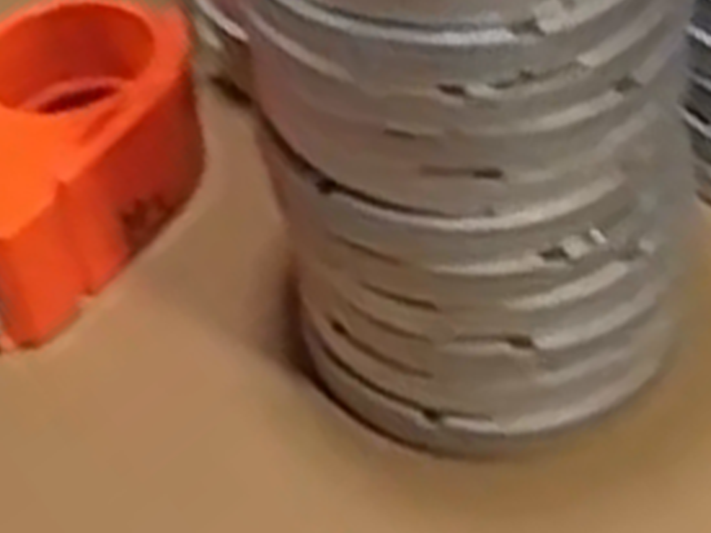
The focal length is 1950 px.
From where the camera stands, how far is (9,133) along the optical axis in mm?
690

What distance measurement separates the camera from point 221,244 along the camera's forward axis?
731mm

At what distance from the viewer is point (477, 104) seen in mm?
546

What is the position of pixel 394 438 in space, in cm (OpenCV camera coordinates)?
(1.3, 5.9, 67.3)

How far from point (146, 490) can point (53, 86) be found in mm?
162

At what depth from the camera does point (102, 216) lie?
71.3 centimetres

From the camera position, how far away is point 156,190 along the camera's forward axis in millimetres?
741

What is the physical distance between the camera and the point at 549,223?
0.60 m

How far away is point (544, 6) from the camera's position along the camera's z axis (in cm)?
52.9

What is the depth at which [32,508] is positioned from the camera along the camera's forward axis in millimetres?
682

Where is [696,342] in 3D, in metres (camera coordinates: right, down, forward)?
(0.117, 0.026, 0.669)

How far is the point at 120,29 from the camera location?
2.424 feet

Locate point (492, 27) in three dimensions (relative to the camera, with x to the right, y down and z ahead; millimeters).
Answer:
(37, -65, 528)

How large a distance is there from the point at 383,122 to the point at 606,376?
0.14 m
